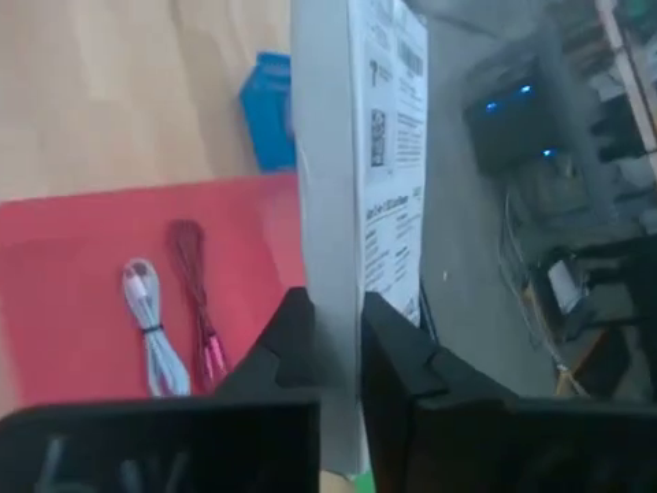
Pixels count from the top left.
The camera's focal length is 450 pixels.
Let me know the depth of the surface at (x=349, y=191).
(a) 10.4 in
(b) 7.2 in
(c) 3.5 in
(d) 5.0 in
(c)
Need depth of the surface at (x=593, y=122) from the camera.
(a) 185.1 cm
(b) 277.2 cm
(b)
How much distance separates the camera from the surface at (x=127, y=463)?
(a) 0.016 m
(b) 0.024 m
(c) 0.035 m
(c)
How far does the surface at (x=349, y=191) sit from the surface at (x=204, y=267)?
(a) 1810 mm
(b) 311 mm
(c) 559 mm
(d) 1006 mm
(b)
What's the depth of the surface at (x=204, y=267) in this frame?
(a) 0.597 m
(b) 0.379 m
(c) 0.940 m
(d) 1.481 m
(b)
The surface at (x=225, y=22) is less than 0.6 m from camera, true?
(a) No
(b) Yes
(b)
